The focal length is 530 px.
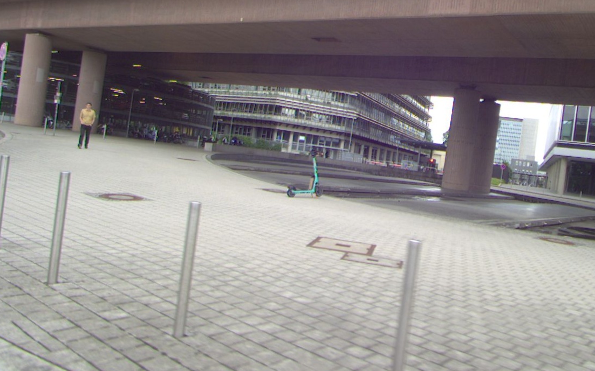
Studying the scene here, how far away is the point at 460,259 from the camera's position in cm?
795

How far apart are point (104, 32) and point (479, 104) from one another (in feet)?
93.5

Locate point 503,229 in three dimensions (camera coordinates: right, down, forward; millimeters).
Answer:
(5180, 1067, 12943)

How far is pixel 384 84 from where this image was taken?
4473cm

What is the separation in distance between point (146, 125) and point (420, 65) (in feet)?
107

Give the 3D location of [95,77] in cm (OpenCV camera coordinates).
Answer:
(-1808, -954, 5084)

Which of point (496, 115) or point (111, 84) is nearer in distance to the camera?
point (496, 115)

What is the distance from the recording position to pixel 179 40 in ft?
130

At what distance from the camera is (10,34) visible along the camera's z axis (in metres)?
51.6

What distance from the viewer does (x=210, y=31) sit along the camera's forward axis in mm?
34554

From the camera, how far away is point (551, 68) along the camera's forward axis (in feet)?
110

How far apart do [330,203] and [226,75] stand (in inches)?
1768

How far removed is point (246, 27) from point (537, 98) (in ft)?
73.5

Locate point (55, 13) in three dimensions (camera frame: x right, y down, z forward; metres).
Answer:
(-18.91, -13.14, 44.39)

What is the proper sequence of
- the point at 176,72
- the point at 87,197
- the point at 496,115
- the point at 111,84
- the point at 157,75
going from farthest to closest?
the point at 157,75, the point at 176,72, the point at 111,84, the point at 496,115, the point at 87,197

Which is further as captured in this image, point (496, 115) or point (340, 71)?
point (340, 71)

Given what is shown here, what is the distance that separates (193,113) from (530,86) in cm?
4149

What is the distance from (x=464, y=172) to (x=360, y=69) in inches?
482

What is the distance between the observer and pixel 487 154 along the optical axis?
4119 centimetres

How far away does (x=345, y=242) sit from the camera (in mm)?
8301

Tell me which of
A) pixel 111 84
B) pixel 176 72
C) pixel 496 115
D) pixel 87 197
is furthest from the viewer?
pixel 176 72

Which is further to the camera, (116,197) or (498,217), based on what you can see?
(498,217)

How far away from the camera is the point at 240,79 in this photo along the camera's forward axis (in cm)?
5749
